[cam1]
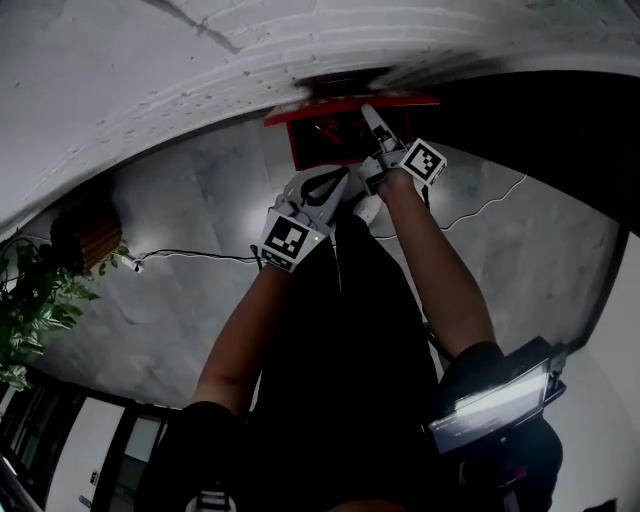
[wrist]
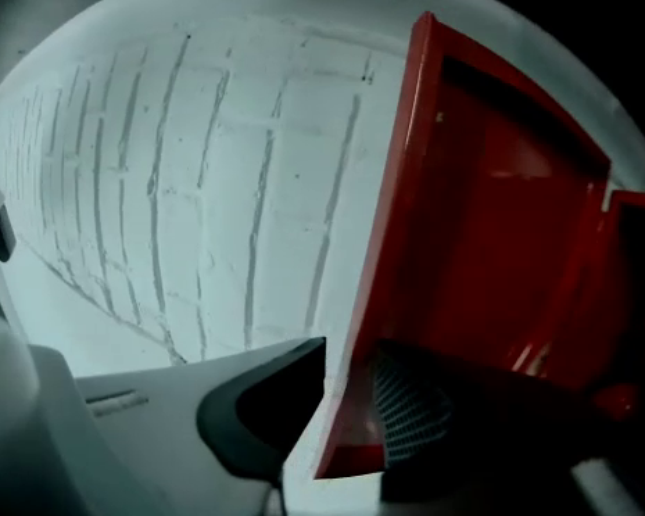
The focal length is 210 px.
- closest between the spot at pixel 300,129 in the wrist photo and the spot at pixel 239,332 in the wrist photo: spot at pixel 300,129 in the wrist photo
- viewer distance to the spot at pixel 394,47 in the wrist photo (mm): 112
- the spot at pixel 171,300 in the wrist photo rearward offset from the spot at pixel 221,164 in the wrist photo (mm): 64
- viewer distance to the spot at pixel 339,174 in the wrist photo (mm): 157
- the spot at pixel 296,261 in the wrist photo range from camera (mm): 190
